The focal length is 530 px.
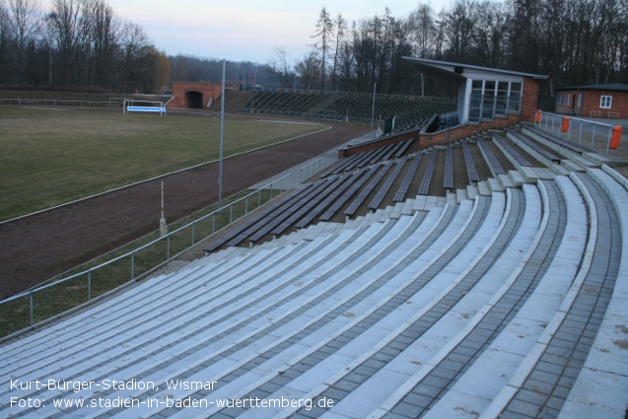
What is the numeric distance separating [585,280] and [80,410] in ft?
21.8

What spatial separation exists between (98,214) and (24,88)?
66.4 meters

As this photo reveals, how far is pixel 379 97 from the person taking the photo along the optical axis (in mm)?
73500

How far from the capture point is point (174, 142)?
136ft

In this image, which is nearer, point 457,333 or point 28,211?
point 457,333

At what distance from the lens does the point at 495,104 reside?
2689 cm

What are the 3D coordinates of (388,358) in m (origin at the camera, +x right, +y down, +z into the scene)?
(0.85, 1.70, 5.99)

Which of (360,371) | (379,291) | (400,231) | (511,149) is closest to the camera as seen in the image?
(360,371)

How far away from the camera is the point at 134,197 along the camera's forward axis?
23766 millimetres

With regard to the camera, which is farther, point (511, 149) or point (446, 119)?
point (446, 119)

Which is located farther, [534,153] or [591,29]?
[591,29]

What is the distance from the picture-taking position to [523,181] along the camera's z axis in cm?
1401

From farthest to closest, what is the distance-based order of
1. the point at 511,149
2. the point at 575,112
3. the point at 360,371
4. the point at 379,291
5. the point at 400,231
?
the point at 575,112
the point at 511,149
the point at 400,231
the point at 379,291
the point at 360,371

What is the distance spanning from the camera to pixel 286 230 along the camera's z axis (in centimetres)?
1630

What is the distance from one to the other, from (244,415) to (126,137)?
41.4 metres

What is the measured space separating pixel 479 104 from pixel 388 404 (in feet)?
80.7

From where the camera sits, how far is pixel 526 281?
7.71 metres

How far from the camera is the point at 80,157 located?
32.5 metres

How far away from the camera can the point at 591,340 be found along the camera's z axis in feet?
19.0

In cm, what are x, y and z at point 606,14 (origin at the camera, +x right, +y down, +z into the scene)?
(2812, -1874, 5050)

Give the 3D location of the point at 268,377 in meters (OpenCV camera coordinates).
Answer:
(-0.51, 1.88, 5.89)

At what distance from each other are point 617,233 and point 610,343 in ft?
13.4

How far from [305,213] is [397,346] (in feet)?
37.9
